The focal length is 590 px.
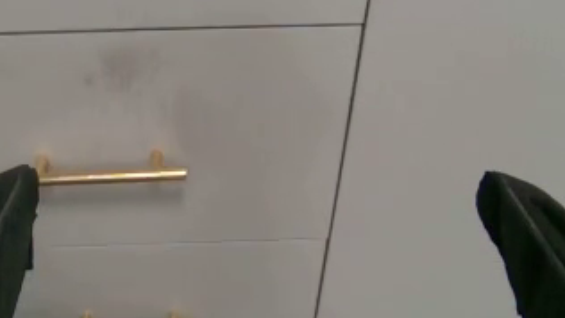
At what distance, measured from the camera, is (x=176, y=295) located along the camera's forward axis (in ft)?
2.11

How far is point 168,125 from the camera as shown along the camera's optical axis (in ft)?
1.61

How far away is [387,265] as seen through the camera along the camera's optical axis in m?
0.68

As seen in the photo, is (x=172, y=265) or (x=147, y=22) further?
(x=172, y=265)

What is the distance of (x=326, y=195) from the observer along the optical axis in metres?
0.58

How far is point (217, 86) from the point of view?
0.47 metres

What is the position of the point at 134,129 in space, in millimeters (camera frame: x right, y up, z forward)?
(-125, 25, 489)

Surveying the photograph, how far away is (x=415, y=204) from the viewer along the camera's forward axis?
614 millimetres

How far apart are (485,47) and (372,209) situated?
0.19 metres

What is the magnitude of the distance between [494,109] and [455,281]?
0.841ft

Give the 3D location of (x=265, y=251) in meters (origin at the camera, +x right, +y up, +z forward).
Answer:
(-0.019, -0.097, 0.617)

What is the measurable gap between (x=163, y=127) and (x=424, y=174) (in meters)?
0.26

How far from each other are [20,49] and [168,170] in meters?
0.15

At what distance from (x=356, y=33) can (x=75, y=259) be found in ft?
1.17

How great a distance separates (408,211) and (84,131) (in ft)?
1.10

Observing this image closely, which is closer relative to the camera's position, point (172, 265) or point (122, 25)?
point (122, 25)

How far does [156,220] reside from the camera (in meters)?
0.56

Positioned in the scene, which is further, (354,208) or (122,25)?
(354,208)

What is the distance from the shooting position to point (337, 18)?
0.46 meters

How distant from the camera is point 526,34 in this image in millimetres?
499

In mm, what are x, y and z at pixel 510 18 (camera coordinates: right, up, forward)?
(175, 108, 485)
